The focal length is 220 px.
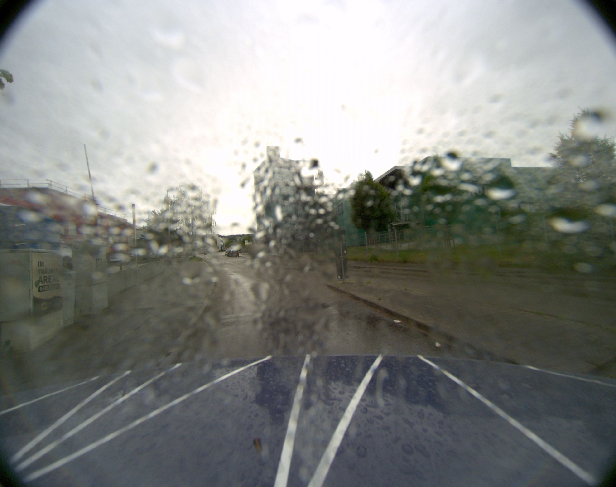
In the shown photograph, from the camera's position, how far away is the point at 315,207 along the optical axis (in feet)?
90.4

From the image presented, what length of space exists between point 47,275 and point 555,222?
1671 cm

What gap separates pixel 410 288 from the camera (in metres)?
7.59

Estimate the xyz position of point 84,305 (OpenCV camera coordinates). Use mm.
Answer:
(-4643, 1227, 4465)

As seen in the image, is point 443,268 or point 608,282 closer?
point 608,282

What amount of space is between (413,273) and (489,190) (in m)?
13.7

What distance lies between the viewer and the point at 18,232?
4.14m

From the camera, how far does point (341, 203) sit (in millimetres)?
32049

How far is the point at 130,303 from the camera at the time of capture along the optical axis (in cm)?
622

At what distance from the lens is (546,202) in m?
19.8

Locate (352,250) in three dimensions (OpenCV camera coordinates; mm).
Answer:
(4245, 507, 21401)

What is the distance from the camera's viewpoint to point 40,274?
3312 mm

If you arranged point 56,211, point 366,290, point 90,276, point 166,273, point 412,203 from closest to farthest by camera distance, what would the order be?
point 90,276 → point 366,290 → point 166,273 → point 412,203 → point 56,211

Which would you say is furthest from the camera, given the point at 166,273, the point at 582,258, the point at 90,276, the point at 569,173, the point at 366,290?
the point at 166,273

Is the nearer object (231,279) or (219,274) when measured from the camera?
(231,279)

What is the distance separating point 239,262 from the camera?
85.3 ft

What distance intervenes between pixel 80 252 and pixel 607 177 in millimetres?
19123

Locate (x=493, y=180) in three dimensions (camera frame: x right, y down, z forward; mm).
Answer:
(15623, -5499, 18330)

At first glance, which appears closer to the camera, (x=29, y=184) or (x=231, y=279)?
(x=231, y=279)

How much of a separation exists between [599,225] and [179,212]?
43.9m

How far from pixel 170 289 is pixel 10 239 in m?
4.74

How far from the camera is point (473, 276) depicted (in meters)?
9.12

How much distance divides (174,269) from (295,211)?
113 ft
